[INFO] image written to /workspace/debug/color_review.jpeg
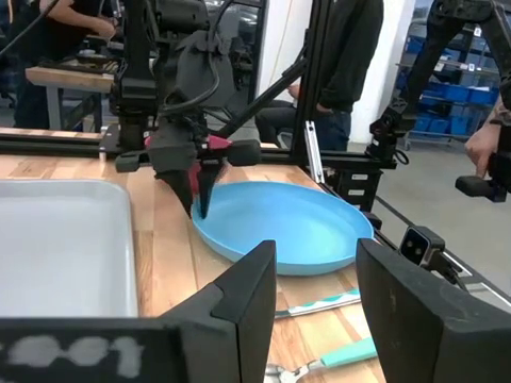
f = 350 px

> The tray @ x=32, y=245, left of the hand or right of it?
left
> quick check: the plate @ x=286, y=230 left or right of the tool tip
left
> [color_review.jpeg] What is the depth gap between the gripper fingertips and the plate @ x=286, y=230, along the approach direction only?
about 366 mm
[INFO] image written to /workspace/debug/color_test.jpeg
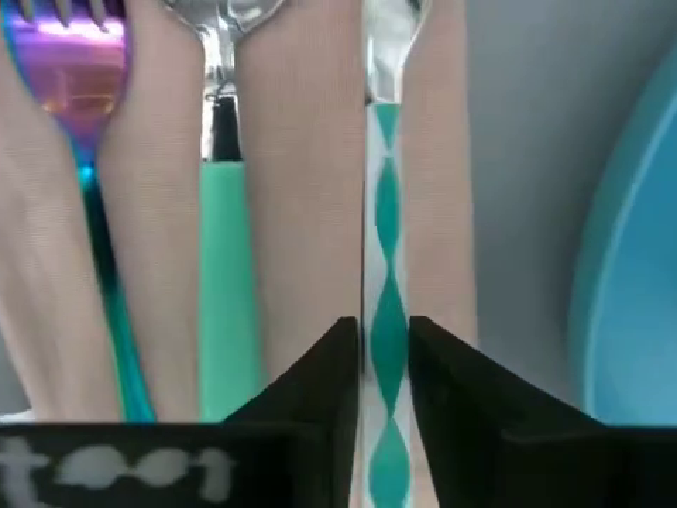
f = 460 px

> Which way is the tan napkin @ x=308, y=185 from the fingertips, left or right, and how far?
left 20 mm
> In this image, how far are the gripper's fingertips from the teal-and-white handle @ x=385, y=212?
about 37 mm
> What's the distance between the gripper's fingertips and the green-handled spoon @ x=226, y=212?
about 53 mm
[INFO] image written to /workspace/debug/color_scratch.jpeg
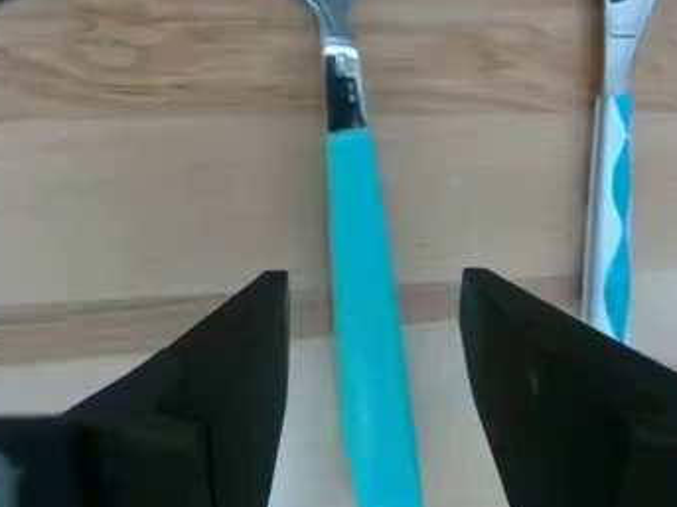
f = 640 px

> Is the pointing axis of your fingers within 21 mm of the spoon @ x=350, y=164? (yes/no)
yes
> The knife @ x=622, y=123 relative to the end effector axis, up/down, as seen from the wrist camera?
up 16 mm
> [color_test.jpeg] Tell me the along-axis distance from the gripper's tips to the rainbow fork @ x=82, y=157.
about 17 mm
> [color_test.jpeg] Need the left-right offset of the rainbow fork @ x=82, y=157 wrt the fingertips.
left 75 mm
